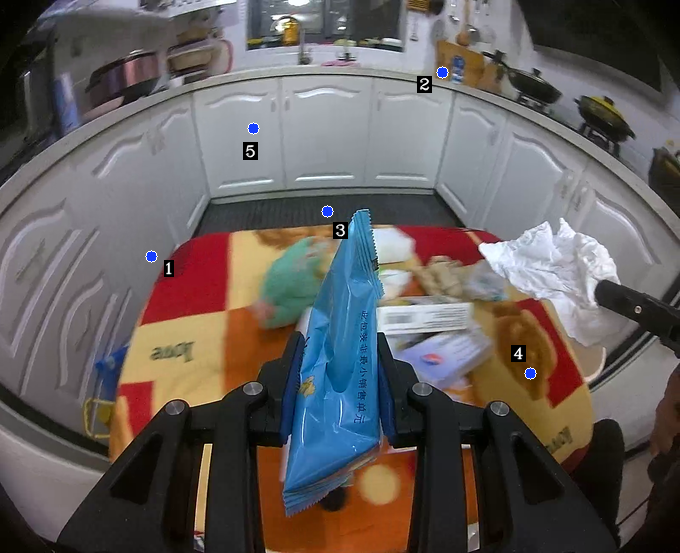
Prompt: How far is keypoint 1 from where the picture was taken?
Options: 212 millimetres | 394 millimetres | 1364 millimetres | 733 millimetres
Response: 733 millimetres

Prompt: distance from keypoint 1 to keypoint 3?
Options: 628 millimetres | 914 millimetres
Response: 914 millimetres

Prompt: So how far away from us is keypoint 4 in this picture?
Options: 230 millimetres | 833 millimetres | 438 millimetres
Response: 230 millimetres

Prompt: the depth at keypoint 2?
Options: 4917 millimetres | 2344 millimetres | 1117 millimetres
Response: 1117 millimetres

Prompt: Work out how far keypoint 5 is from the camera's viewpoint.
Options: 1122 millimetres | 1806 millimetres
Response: 1122 millimetres

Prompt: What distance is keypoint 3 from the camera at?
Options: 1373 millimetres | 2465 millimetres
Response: 1373 millimetres

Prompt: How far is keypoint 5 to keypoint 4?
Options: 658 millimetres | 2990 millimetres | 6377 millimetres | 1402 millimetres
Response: 1402 millimetres

